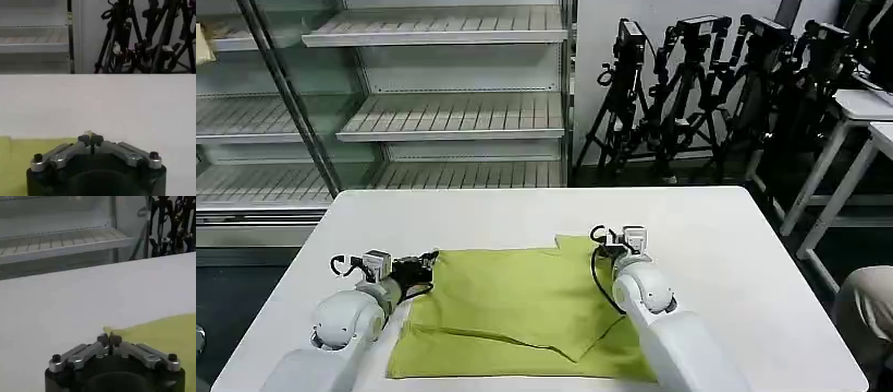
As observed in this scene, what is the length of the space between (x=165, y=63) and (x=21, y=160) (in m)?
1.04

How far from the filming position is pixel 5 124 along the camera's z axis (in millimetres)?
246

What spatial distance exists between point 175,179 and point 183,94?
7.45 inches

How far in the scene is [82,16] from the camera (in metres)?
1.20

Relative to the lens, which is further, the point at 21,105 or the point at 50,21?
the point at 50,21

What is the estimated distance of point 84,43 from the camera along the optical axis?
127.7cm

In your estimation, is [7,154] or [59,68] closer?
[7,154]

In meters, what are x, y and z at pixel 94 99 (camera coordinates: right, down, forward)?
(-0.007, 0.003, 0.309)

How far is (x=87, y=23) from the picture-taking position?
1.22m

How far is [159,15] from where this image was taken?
916mm

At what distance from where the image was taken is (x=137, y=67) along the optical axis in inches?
41.07

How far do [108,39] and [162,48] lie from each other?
0.31 m

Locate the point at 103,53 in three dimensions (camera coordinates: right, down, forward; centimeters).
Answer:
(3.4, -28.8, 117.3)

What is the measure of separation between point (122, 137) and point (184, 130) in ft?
0.29

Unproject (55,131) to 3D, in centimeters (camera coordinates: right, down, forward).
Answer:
(-5.8, 4.6, 23.8)

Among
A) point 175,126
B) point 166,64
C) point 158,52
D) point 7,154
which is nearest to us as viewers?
point 7,154

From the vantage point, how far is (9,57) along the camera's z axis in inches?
46.35

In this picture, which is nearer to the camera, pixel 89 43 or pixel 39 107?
pixel 39 107

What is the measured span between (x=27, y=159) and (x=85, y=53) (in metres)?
1.19

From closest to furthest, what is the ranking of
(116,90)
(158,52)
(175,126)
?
(175,126) < (116,90) < (158,52)

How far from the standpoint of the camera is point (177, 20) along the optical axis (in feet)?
3.58

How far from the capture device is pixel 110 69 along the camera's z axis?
3.112 feet

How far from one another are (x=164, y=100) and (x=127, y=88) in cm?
7.1
